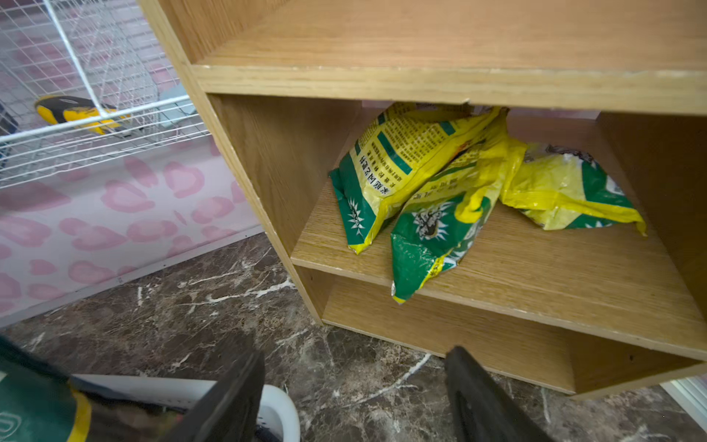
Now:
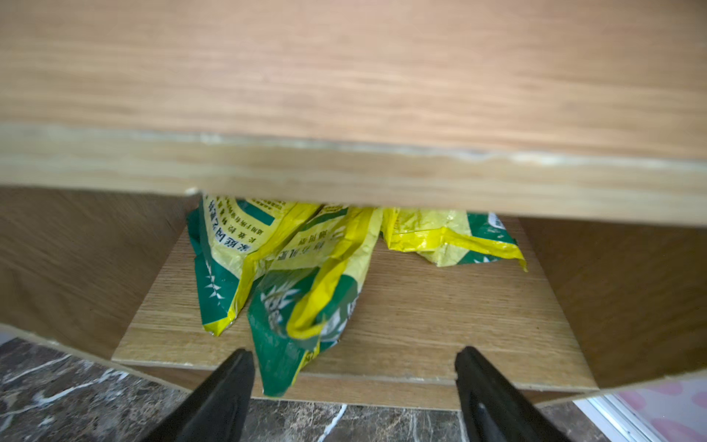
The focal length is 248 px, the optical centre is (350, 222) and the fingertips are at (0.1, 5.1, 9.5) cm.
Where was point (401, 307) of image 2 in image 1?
[506, 257]
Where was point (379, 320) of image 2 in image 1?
[485, 264]
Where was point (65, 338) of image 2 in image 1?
[278, 231]
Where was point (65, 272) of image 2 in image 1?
[282, 190]
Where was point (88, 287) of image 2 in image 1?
[288, 203]
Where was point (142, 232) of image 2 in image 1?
[309, 177]
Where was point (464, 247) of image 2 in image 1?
[577, 211]
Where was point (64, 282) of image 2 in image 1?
[282, 196]
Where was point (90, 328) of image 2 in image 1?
[286, 231]
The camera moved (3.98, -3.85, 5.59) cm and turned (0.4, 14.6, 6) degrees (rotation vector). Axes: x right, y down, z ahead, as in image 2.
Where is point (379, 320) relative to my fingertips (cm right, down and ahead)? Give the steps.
Match in image 1: (485, 264)
Lens distortion: small
Without the rotation = (485, 264) rotated by (-0.4, -14.6, -6) degrees = (415, 252)
Disparity in y = 252 - 320 = -68 px
Pixels from centre = 252 - 222 = 30 px
Depth = (focal length * move down - pixels from centre * move ahead) / disparity = (248 * (-3.85) - 30 * 5.59) / (-68) = (-954.8 - 167.7) / (-68) = -1122.5 / (-68) = 16.5 cm
Right of the camera: about 1.9 cm
Down from the camera: about 6.1 cm
Offset = (right, down, depth) - fingertips = (1.9, 6.1, 16.5) - (0.1, 5.1, 9.5) = (1.8, 1.0, 7.0) cm
Would closing now pinch that exact spot? no
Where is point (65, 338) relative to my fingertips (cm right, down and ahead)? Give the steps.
Match in image 1: (278, 231)
Lens distortion: small
Without the rotation = (278, 231) rotated by (-0.4, -14.6, -6) degrees = (204, 246)
Disparity in x = 204 - 65 = 139 px
Pixels from centre = 204 - 350 = -146 px
Depth = (focal length * move right - pixels from centre * move ahead) / disparity = (248 * 3.98 - (-146) * 5.59) / 139 = (987.04 - (-816.14)) / 139 = 1803.18 / 139 = 13.0 cm
Right of the camera: about -15.0 cm
Down from the camera: about 5.6 cm
Offset = (right, down, depth) - fingertips = (-15.0, 5.6, 13.0) - (0.1, 5.1, 9.5) = (-15.1, 0.5, 3.5) cm
Would closing now pinch that exact spot? no
